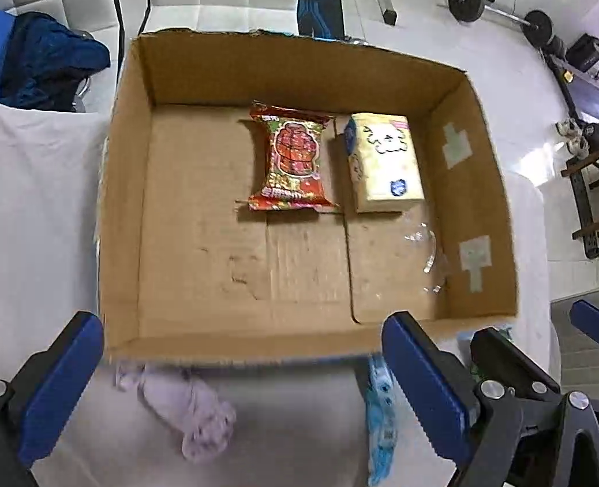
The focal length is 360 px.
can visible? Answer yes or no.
no
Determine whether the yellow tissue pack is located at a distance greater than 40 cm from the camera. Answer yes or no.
no
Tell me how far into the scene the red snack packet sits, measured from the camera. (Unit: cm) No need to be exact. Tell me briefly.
The distance from the camera to the red snack packet is 35 cm.
